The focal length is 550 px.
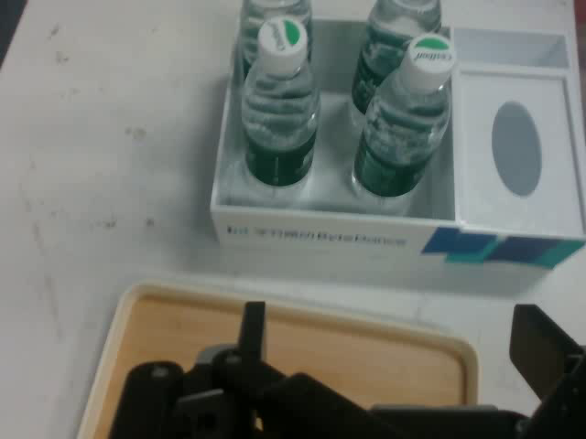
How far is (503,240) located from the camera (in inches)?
17.53

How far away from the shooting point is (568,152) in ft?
1.51

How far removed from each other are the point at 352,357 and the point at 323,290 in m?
0.06

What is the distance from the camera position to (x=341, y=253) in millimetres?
497

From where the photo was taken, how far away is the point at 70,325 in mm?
474

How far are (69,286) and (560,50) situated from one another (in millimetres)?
484

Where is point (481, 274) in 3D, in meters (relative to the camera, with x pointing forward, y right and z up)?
(0.494, 0.166, -0.050)

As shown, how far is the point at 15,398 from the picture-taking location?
0.45m

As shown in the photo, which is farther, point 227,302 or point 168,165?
point 168,165

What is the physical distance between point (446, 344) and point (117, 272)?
290mm

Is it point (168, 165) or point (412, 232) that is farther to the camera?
point (168, 165)

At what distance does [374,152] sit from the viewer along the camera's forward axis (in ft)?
1.41

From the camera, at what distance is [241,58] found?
470 millimetres

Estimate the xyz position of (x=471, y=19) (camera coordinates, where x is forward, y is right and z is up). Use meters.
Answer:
(0.602, 0.191, 0.215)

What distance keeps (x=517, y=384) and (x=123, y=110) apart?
0.44m

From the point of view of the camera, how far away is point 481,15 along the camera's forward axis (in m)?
0.60

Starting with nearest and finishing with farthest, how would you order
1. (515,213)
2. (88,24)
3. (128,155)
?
(515,213) < (128,155) < (88,24)

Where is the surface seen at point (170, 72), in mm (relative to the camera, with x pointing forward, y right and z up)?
(572, -126, 151)

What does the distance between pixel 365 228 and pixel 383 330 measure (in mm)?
94

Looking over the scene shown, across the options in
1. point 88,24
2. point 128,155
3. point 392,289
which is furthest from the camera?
point 88,24

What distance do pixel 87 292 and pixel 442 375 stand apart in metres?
0.31

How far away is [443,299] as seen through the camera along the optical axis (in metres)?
0.48
